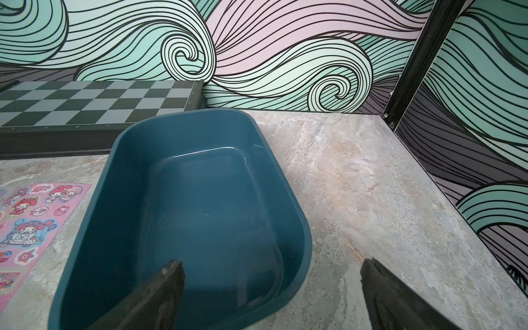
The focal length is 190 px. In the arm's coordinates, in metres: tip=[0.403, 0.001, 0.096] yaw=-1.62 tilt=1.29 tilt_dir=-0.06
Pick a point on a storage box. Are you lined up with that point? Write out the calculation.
Storage box: pixel (128, 171)
Spot straight below the gripper: (265, 313)
Gap right in the picture ~ -0.171 m
Gap up in the picture ~ 0.124 m
Picture right, in the arm's axes = (cos(yaw), sin(yaw)) = (cos(-1.62), sin(-1.62)) = (-0.049, -0.999)
Picture up, in the arm's axes = (-sin(yaw), cos(yaw)) = (0.999, -0.049)
Move = gap right * picture right + gap up * picture up = -0.171 * (-0.049, -0.999) + 0.124 * (0.999, -0.049) = (0.132, 0.165) m
New position = tip + move = (0.403, 0.001) + (0.132, 0.165) = (0.535, 0.166) m
Distance to move = sqrt(0.132**2 + 0.165**2) = 0.211 m
Lined up (within 0.02 m)? 0.211 >= 0.02, so no
